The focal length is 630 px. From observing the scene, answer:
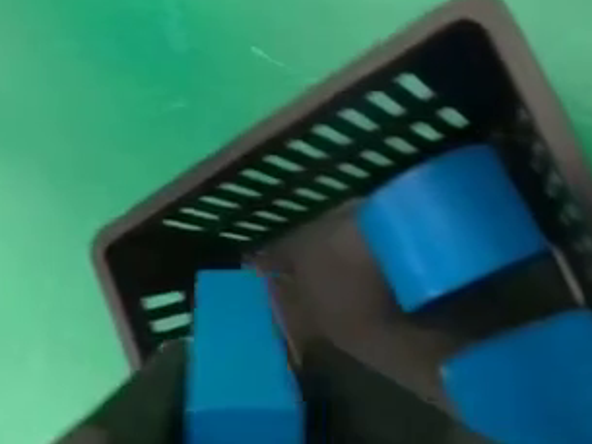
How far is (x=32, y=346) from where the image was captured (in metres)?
0.248

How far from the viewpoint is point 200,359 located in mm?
85

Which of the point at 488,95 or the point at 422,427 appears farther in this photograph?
the point at 488,95

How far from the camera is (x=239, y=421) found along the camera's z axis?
75mm

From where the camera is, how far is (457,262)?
0.151 metres

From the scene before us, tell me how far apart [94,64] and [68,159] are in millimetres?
38

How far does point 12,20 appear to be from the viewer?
248mm

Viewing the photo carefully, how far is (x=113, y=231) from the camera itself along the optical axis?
0.162 m

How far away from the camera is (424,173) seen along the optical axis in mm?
155

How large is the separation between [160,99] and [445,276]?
0.379 ft

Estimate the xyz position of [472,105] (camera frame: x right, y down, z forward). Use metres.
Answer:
(0.039, -0.026, 0.152)

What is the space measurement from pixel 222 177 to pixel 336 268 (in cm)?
5.2

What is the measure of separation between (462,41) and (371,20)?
5.6 centimetres

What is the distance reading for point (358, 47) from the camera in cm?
18.1

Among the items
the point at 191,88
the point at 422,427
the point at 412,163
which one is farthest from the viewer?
the point at 191,88

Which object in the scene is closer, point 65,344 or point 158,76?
point 158,76

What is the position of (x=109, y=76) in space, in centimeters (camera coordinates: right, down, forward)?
(-6.9, -5.4, 22.4)

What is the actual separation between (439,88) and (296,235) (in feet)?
0.220

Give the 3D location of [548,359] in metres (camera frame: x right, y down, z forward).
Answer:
(0.054, 0.031, 0.148)

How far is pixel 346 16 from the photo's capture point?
18.2 centimetres

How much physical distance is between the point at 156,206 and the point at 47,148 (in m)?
0.109

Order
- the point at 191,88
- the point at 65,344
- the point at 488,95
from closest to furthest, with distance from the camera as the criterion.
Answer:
the point at 488,95 → the point at 191,88 → the point at 65,344

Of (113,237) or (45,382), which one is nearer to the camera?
(113,237)
